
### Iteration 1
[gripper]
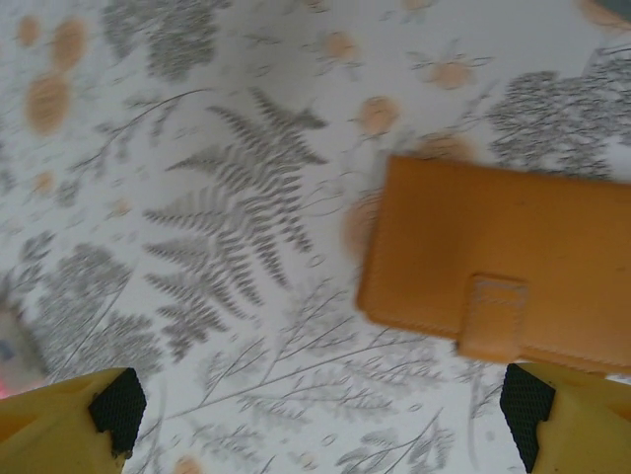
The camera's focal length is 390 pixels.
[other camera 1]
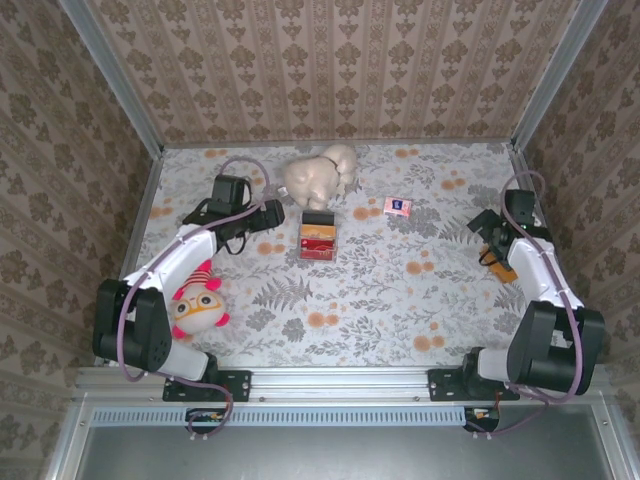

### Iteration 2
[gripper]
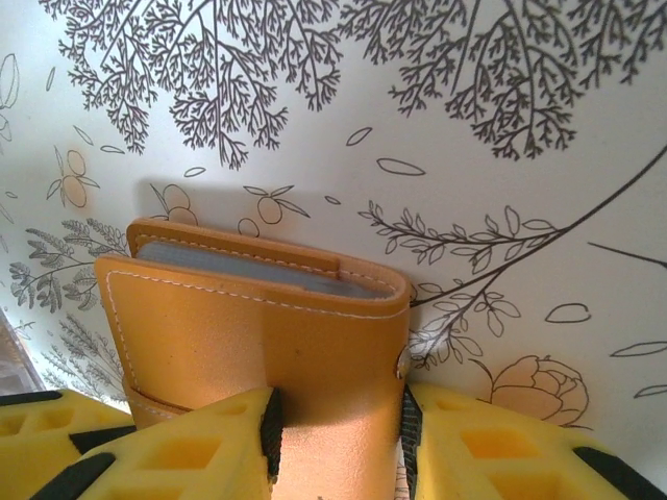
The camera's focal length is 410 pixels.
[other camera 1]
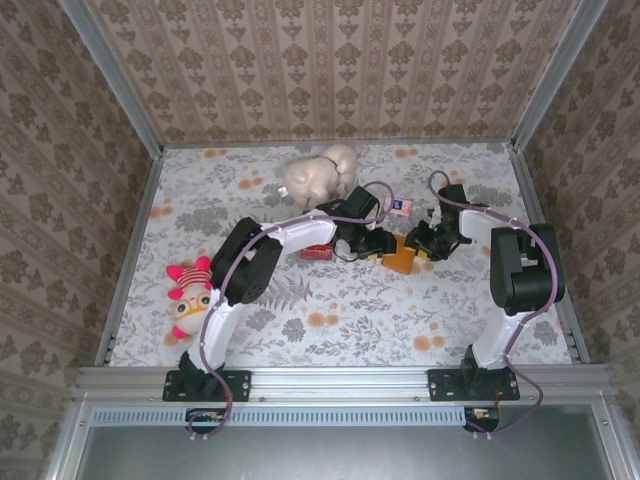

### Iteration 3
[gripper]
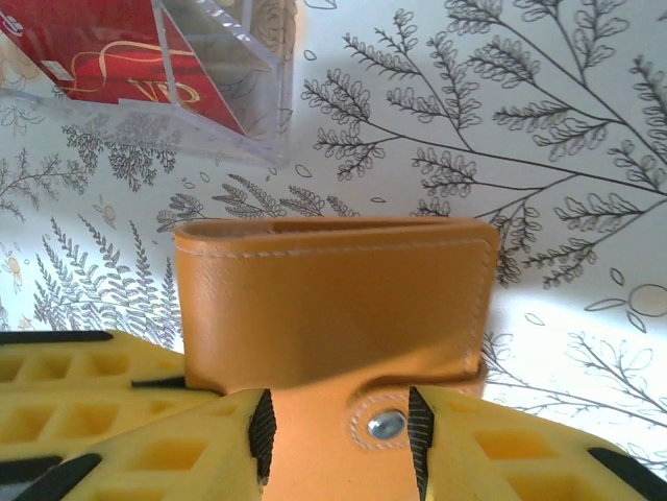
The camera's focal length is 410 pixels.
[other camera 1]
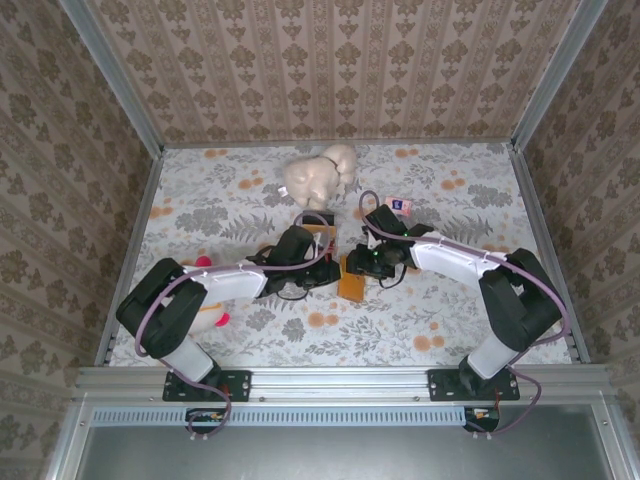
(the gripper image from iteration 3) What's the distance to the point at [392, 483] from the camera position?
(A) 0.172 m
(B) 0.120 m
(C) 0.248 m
B
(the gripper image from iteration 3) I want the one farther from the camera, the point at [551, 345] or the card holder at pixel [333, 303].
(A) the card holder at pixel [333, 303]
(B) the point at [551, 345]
B
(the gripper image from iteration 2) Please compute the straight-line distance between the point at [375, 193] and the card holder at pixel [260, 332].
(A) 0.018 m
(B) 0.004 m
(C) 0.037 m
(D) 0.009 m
C
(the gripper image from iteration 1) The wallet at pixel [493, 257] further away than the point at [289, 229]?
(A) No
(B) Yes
A
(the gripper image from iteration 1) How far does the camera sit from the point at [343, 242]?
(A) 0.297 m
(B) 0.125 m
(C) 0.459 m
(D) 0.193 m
D
